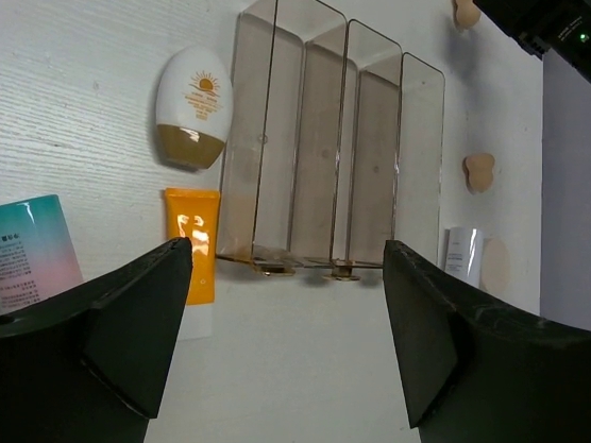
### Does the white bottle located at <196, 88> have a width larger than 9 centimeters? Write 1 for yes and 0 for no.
0

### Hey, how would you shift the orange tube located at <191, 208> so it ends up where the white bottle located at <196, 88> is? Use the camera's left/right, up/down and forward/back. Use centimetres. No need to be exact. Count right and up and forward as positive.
[1, 9, -1]

